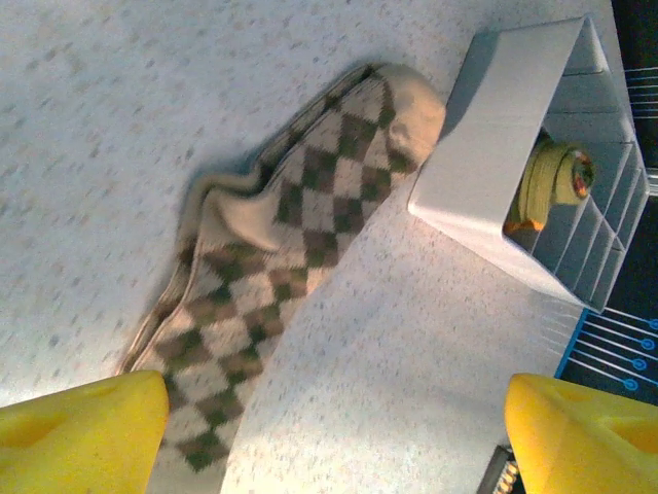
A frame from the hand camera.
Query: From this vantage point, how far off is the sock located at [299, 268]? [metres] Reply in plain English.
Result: The z-distance from the camera to the sock located at [299, 268] is 0.241 metres.
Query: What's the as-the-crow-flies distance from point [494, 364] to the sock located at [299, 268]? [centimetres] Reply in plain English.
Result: The direct distance between point [494, 364] and the sock located at [299, 268] works out to 36.6 centimetres.
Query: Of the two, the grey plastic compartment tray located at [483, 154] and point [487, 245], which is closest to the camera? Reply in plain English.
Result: Of the grey plastic compartment tray located at [483, 154] and point [487, 245], nearest the camera position is the grey plastic compartment tray located at [483, 154].
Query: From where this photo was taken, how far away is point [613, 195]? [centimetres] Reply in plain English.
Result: Point [613, 195] appears at a camera distance of 41.6 centimetres.
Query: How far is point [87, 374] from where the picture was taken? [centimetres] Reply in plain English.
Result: Along the camera's viewing axis, point [87, 374] is 19.1 centimetres out.
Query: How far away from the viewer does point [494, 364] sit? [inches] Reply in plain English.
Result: Seen from the camera, point [494, 364] lies at a depth of 19.6 inches.
